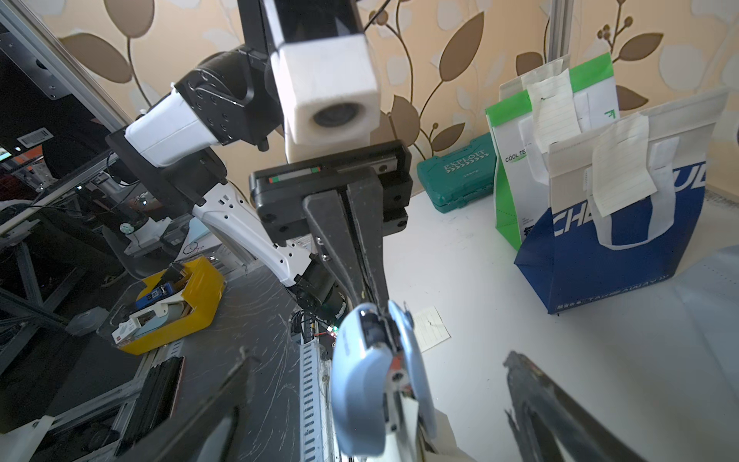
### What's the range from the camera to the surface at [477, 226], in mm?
603 millimeters from the camera.

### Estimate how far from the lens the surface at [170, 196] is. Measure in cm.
It's roughly 36.9 centimeters from the lens.

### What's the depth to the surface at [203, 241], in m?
Its depth is about 0.920 meters.

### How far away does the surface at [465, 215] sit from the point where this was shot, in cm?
It's 64.1 centimeters away.

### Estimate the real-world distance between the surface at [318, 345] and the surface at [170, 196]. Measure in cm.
~36.0 centimeters

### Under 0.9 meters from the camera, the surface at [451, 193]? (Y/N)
Y

